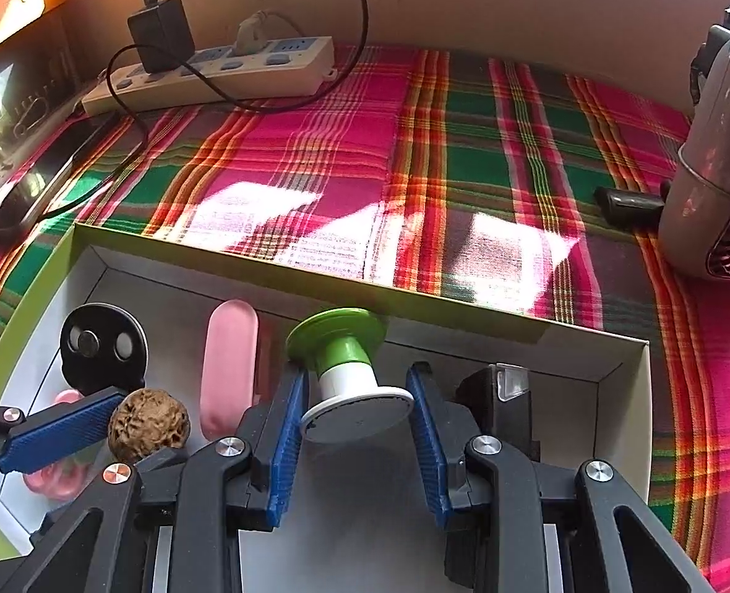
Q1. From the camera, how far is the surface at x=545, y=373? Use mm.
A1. Approx. 130 mm

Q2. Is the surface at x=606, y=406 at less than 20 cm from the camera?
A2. Yep

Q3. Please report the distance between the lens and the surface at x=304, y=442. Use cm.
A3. Approx. 12.3 cm

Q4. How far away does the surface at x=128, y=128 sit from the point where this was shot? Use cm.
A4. Approx. 26.1 cm

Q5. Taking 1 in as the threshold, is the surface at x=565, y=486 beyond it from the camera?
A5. Yep

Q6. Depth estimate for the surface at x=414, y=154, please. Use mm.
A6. Approx. 209 mm

